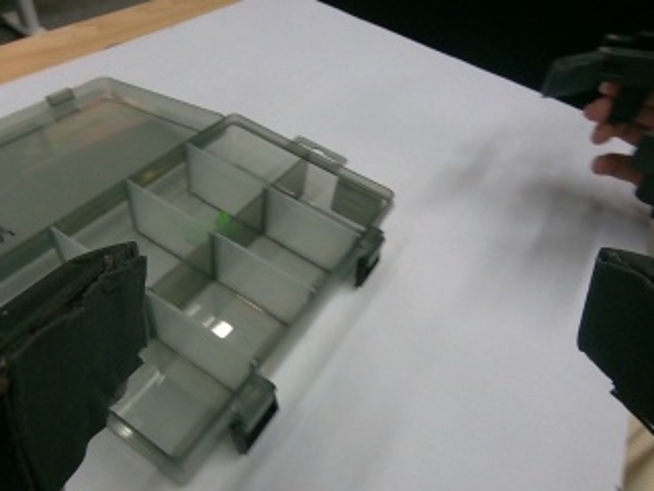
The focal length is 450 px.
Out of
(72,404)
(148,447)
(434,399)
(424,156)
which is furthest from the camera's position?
(424,156)

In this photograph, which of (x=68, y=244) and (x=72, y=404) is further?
(x=68, y=244)

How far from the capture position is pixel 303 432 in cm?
21.3

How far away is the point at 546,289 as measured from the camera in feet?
1.003

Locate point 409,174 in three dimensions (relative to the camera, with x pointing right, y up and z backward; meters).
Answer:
(0.068, 0.058, -0.366)

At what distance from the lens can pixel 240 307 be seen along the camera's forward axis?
252 millimetres

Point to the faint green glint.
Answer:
[223,217]

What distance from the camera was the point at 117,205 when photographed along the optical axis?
10.09 inches

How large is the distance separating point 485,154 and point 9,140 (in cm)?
38.0

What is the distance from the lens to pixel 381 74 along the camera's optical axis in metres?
0.475

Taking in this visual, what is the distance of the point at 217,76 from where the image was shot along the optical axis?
1.374ft

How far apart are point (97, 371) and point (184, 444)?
0.357 ft

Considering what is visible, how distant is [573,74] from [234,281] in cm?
25.6

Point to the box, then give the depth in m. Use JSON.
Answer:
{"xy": [195, 254], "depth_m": 0.230}

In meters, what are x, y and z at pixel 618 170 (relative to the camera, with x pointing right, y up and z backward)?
(0.232, 0.059, -0.354)

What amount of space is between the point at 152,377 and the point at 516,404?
19.3 centimetres

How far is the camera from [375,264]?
0.925ft

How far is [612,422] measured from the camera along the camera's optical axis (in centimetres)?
24.7

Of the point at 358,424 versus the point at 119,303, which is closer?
the point at 119,303
